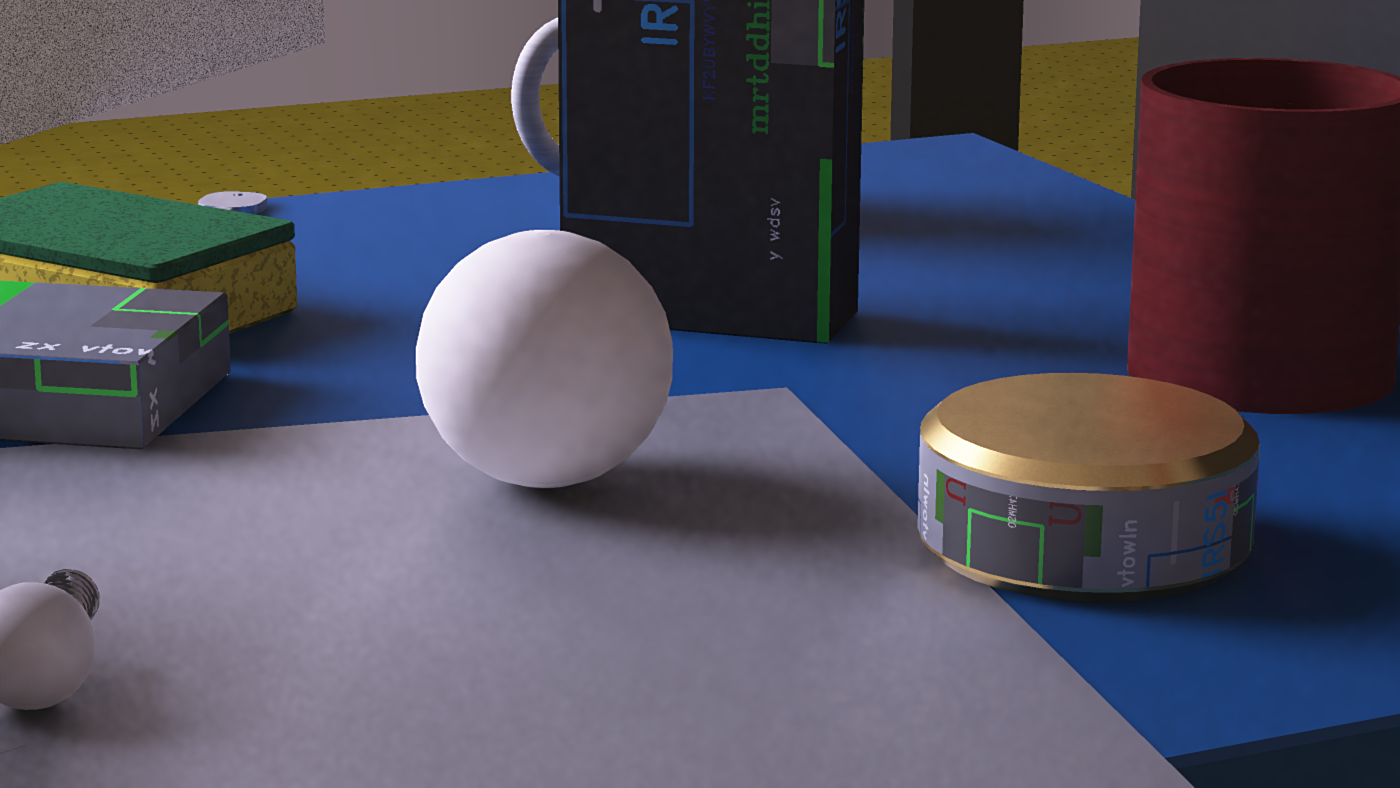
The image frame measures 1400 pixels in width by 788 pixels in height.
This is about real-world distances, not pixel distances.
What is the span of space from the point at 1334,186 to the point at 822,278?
16.6 centimetres

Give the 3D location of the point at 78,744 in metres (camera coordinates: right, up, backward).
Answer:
(-0.134, -0.076, -0.645)

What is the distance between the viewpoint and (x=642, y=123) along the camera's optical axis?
0.94 metres

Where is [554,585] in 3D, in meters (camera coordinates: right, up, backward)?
(-0.036, -0.047, -0.738)

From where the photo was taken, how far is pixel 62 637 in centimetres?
65.1

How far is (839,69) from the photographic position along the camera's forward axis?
0.92 meters

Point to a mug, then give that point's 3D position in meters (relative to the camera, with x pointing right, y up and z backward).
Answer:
(1268, 233), at (0.163, 0.046, -0.859)

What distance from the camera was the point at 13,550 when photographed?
29.90 inches

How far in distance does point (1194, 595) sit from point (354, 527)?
0.22m

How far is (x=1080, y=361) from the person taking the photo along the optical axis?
3.035ft

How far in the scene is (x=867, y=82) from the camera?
18.490 ft

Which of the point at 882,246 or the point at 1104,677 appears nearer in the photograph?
the point at 1104,677

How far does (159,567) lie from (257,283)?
0.22 meters

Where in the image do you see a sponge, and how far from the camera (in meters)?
[149, 247], 0.934 meters

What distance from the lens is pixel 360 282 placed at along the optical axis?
101.0 centimetres

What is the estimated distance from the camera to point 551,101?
214.76 inches

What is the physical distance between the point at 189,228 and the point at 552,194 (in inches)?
8.16

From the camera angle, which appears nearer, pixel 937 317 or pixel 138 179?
pixel 937 317
